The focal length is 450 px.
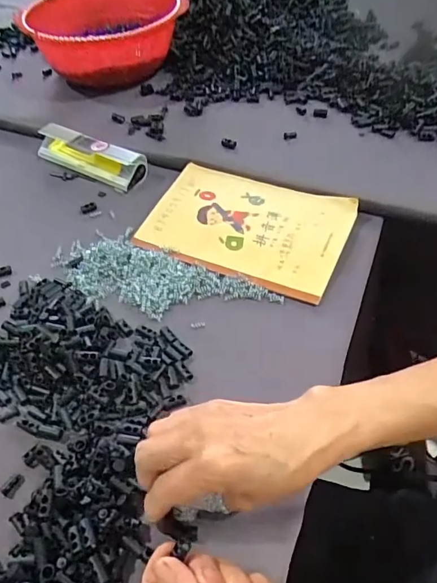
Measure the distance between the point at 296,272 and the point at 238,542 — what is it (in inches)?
9.88

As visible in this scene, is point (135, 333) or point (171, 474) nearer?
point (171, 474)

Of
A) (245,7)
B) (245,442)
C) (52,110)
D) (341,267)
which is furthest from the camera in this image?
(245,7)

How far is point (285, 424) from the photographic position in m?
0.280

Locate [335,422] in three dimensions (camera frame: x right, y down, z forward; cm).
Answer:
(7.2, 8.1, 27.8)

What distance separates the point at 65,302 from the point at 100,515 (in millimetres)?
205

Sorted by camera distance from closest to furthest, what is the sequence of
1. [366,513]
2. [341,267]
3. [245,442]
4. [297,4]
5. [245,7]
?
[245,442] → [366,513] → [341,267] → [245,7] → [297,4]

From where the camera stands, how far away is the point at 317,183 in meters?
0.598

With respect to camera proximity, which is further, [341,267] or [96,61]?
[96,61]

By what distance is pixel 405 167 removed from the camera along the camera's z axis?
1.967 feet

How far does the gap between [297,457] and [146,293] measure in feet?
0.749

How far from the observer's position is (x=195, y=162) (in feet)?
1.855

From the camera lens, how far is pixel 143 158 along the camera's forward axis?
56.0 centimetres

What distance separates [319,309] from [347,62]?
439 millimetres

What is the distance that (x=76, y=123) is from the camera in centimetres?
60.9

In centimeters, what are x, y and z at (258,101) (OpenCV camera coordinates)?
(5.7, -27.2, 66.3)

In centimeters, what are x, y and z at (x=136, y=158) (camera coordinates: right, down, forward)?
(-10.2, -16.3, 55.9)

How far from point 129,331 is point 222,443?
0.176 metres

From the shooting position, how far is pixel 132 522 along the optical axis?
0.980ft

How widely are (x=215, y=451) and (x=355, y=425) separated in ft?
0.289

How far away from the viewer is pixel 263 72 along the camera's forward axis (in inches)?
27.30

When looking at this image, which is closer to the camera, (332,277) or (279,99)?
(332,277)

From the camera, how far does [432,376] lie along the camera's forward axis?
0.309m
